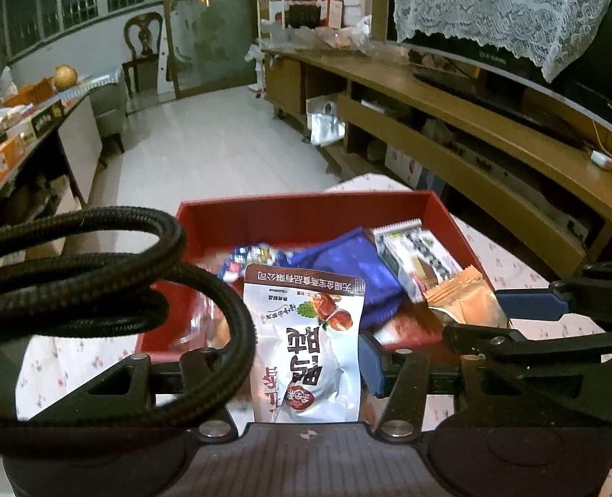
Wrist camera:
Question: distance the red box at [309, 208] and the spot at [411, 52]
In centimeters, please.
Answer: 95.5

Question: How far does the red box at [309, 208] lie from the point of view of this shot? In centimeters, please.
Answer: 33.6

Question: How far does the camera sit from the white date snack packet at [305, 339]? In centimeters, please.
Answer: 14.7

